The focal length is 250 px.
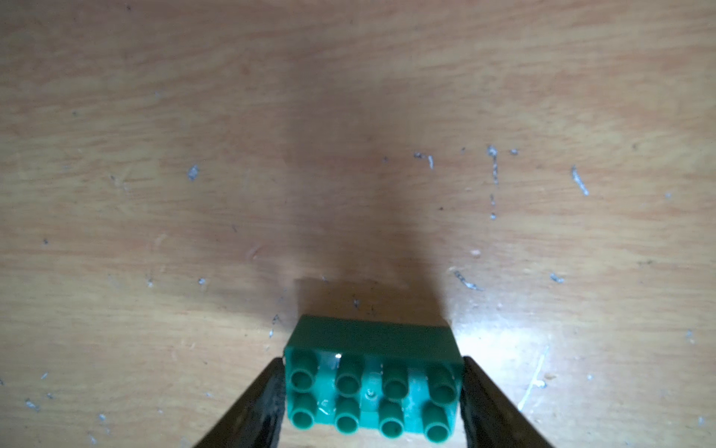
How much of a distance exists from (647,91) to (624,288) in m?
0.064

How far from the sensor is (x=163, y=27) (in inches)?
3.20

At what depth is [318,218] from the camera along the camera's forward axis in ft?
0.309

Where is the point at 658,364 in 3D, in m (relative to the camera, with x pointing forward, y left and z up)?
(0.102, -0.120, -0.053)

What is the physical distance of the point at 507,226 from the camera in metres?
0.091

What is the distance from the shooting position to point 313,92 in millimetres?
84

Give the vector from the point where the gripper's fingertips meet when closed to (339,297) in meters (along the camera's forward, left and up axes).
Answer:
(0.006, 0.010, 0.023)

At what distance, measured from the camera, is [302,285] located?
101 millimetres

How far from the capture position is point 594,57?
0.077 meters

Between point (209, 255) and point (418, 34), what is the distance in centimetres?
10.6

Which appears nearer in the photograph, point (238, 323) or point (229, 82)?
point (229, 82)

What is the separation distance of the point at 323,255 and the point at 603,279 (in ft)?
0.348

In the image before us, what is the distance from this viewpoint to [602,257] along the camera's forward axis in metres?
0.092

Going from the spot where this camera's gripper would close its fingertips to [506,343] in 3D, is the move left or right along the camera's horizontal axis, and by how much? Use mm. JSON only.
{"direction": "right", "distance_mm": 59}

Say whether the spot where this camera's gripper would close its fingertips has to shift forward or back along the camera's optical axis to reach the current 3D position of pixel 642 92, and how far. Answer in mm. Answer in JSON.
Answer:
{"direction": "back", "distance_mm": 17}

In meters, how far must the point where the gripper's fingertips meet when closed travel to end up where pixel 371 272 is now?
0.034

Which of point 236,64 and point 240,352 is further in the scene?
point 240,352

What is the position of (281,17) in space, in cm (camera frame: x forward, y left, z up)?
(7.9, 2.6, 6.1)

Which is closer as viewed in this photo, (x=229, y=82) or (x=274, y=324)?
(x=229, y=82)

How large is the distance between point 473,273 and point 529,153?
4.4 cm

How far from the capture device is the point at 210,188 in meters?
0.093

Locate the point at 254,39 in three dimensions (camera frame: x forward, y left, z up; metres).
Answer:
(0.081, 0.035, 0.056)

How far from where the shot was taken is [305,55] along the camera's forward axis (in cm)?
8.1

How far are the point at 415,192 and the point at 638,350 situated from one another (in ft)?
0.359

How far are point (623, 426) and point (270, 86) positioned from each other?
195mm
